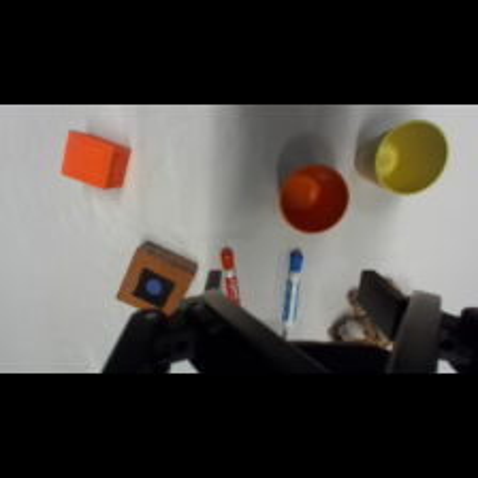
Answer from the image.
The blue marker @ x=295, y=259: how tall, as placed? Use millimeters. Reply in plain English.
The blue marker @ x=295, y=259 rises 18 mm from the table.
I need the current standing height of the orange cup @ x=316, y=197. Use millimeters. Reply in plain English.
As it sits, the orange cup @ x=316, y=197 is 72 mm tall.
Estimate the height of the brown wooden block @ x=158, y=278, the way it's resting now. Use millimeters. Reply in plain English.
In this pose, the height of the brown wooden block @ x=158, y=278 is 38 mm.
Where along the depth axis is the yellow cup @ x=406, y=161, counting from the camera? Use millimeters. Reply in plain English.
The distance between the camera and the yellow cup @ x=406, y=161 comes out to 340 mm.
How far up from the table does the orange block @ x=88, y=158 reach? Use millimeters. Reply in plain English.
The orange block @ x=88, y=158 stands 51 mm high.
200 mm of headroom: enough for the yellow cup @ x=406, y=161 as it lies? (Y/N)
Y
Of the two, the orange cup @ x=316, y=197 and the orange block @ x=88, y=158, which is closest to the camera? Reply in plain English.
Measured from the camera, the closer of the orange cup @ x=316, y=197 and the orange block @ x=88, y=158 is the orange block.
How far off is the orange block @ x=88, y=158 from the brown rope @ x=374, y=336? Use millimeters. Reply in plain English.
The Euclidean distance from the brown rope @ x=374, y=336 to the orange block @ x=88, y=158 measures 466 mm.
